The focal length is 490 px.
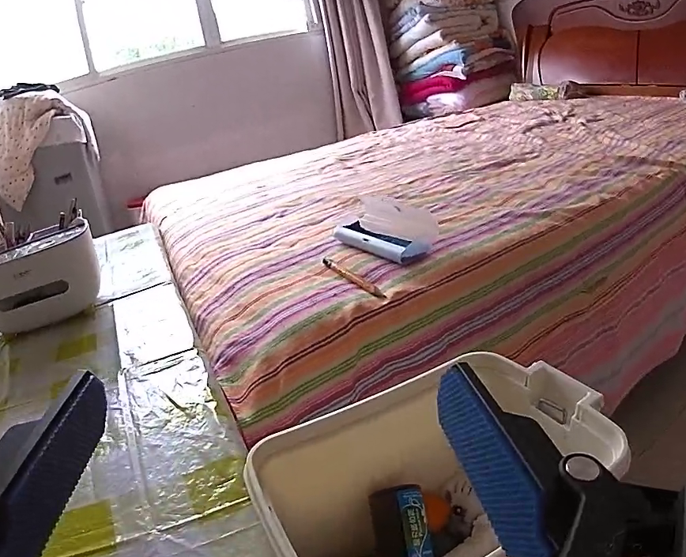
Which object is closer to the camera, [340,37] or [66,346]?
[66,346]

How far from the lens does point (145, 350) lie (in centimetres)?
51.1

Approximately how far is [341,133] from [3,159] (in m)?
2.067

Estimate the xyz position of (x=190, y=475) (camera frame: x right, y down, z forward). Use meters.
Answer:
(-0.105, 0.143, 0.316)

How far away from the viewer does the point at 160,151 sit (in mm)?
2708

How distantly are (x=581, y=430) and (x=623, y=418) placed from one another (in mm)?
680

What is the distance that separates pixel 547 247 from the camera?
61.6 centimetres

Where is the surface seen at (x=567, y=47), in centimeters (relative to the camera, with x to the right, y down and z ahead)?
(119.2, -113.0, 209.5)

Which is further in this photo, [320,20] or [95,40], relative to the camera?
[320,20]

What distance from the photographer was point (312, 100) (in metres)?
3.029

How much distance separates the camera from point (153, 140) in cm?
267.1

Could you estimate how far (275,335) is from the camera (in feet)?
1.661

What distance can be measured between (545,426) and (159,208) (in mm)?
1287

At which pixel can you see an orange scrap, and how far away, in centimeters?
[440,510], 38.4 centimeters

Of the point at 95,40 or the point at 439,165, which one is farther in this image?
the point at 95,40

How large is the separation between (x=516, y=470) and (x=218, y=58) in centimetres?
307.9

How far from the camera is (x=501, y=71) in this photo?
8.366 feet

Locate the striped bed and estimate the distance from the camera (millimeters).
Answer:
(510, 242), 607 millimeters

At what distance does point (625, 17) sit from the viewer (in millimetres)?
1753
